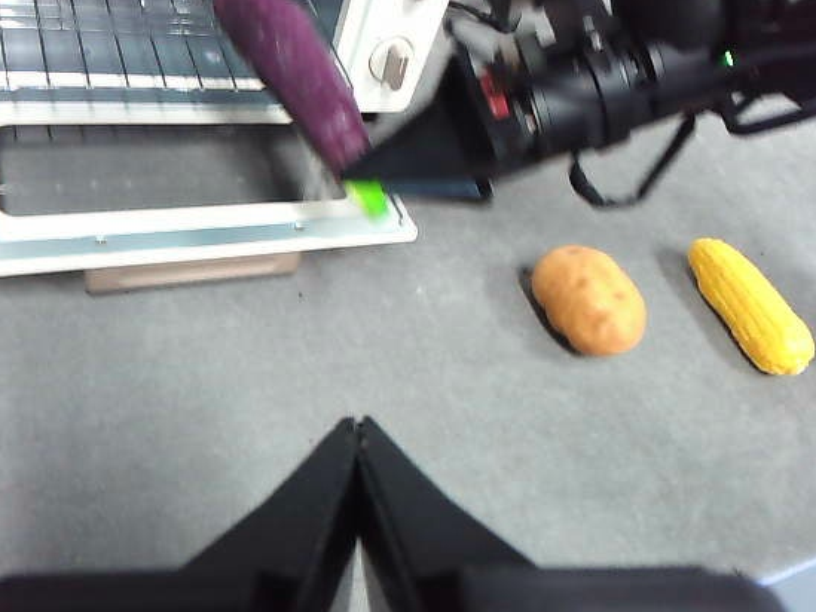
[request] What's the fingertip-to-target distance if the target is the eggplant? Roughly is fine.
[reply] 29 cm
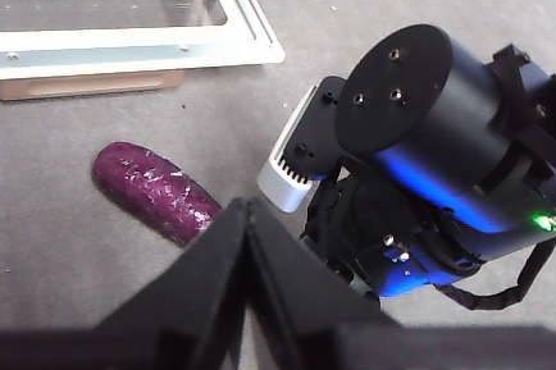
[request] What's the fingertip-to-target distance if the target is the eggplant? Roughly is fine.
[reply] 27 cm
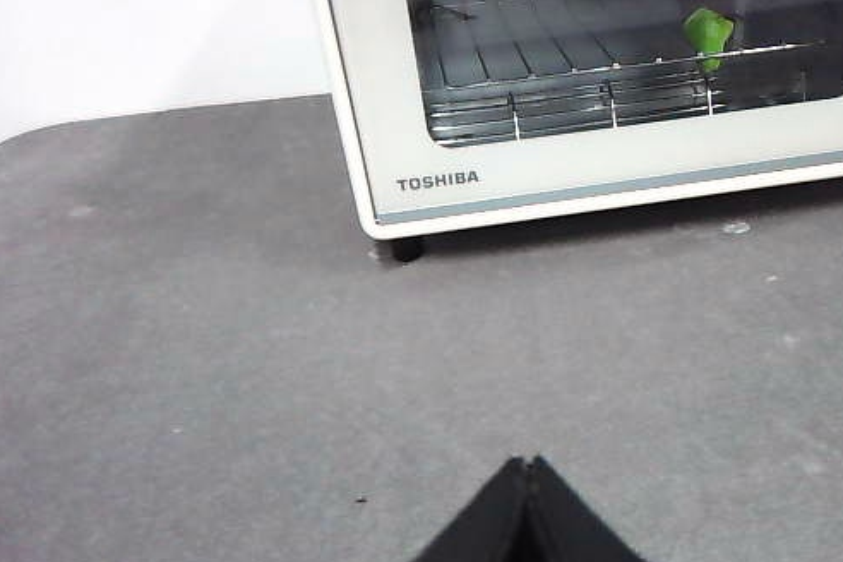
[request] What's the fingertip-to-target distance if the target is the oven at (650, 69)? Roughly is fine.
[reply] 32 cm
